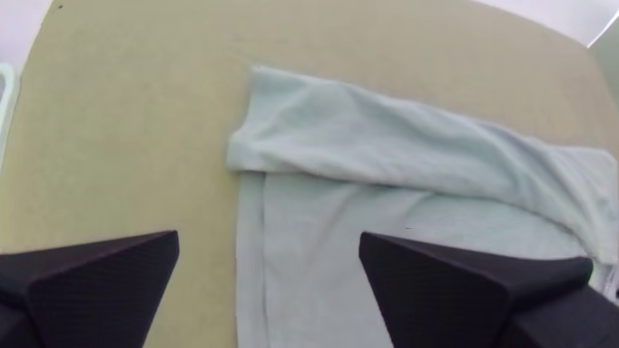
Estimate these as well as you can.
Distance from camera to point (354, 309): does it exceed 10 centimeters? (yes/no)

yes

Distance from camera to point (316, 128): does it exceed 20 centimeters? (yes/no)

yes

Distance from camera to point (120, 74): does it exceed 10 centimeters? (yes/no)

yes

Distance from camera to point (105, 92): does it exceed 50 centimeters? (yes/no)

no

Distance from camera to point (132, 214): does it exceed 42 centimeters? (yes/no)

no

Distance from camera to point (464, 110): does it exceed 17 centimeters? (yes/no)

yes

